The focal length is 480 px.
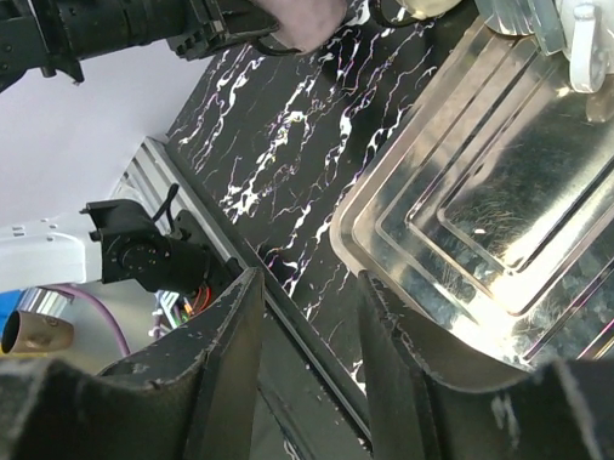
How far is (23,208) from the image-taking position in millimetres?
755

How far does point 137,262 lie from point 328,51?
0.32 metres

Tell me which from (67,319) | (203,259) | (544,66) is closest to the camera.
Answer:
(544,66)

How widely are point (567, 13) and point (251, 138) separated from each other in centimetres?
38.4

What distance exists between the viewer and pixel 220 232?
0.59 metres

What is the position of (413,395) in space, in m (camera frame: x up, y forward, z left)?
(-0.022, 0.065, -0.014)

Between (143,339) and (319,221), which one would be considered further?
(143,339)

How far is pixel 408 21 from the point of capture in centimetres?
47.8

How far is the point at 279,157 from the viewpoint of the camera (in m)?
0.56

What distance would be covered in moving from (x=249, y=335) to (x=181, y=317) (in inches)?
20.34

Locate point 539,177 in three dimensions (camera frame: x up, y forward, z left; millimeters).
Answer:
(40, 358, -178)

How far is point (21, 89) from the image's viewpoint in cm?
65.1

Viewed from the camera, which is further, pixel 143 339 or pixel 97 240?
pixel 143 339

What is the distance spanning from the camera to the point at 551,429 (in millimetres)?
34

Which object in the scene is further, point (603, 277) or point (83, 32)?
point (83, 32)

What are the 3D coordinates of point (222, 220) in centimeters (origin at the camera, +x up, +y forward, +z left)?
(1.2, 60.2, 10.6)

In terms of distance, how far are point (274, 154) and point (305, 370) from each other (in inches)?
9.94

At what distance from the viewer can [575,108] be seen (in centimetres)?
35.2

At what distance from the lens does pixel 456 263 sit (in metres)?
0.39

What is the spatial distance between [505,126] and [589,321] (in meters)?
0.17

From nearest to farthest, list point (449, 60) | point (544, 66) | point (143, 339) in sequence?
point (544, 66) → point (449, 60) → point (143, 339)

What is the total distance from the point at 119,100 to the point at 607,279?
68.1 centimetres

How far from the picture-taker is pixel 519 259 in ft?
1.16
